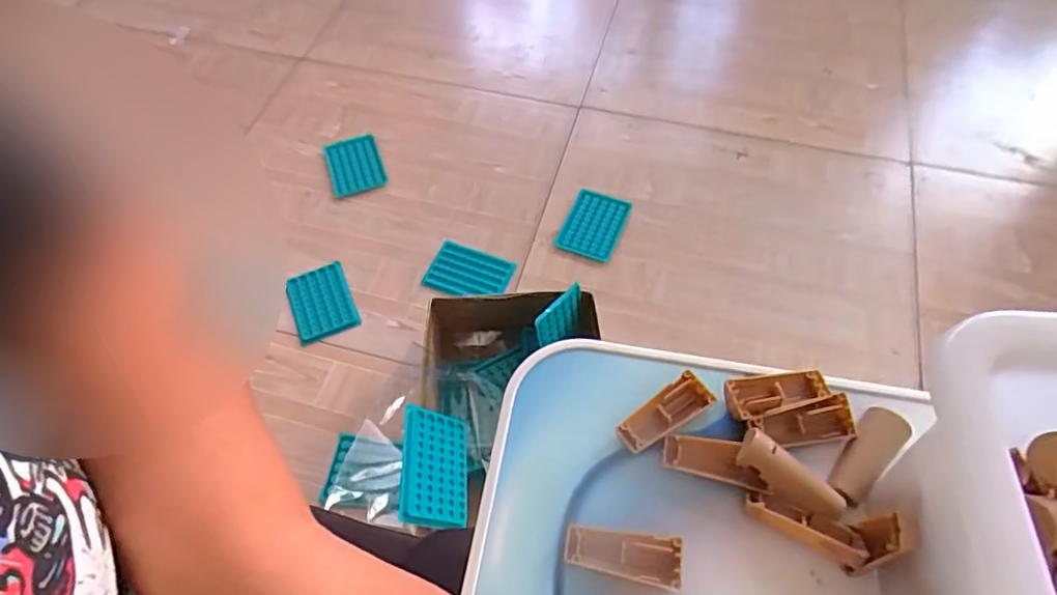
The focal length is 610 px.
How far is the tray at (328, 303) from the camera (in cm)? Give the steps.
Endpoints: (308, 270), (332, 336)
Physical span ≈ 10.8 cm
Span in the image = √((332 − 308)² + (336 − 270)²) = 70 px
Distance = focal length × physical span ÷ span in the image = 610 × 10.8 ÷ 70 = 94.1 cm
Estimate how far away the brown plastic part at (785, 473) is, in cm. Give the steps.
Endpoints: (741, 442), (839, 518)
Physical span ≈ 5.6 cm
Span in the image = √((839 − 741)² + (518 − 442)²) = 124 px
Distance = focal length × physical span ÷ span in the image = 610 × 5.6 ÷ 124 = 27.5 cm
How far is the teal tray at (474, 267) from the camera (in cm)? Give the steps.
Endpoints: (431, 261), (507, 287)
Physical span ≈ 12.9 cm
Span in the image = √((507 − 431)² + (287 − 261)²) = 80 px
Distance = focal length × physical span ÷ span in the image = 610 × 12.9 ÷ 80 = 98.4 cm
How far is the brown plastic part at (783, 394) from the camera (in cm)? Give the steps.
Endpoints: (725, 402), (827, 385)
Physical span ≈ 5.1 cm
Span in the image = √((827 − 725)² + (402 − 385)²) = 103 px
Distance = focal length × physical span ÷ span in the image = 610 × 5.1 ÷ 103 = 30.2 cm
